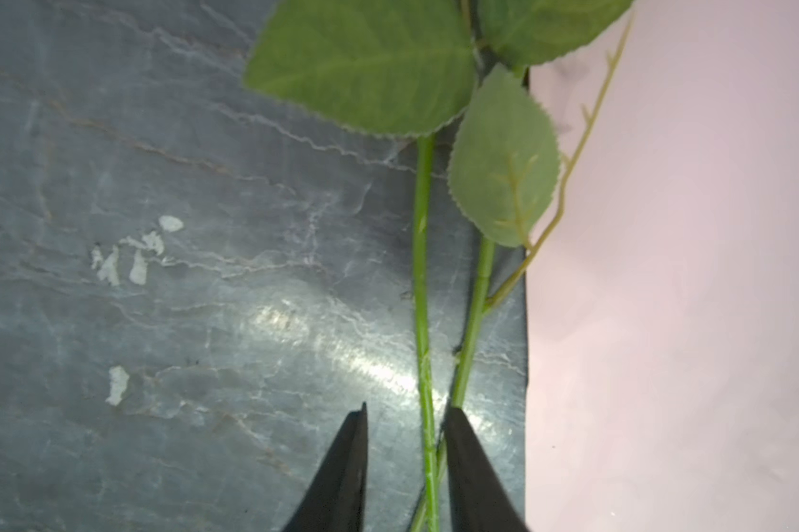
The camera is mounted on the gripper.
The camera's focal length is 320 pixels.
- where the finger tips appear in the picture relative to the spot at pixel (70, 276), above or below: below
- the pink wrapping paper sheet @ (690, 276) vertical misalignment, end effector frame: 22 millimetres up
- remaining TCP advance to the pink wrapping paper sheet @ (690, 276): 43 millimetres
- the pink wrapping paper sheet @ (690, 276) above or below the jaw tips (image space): above
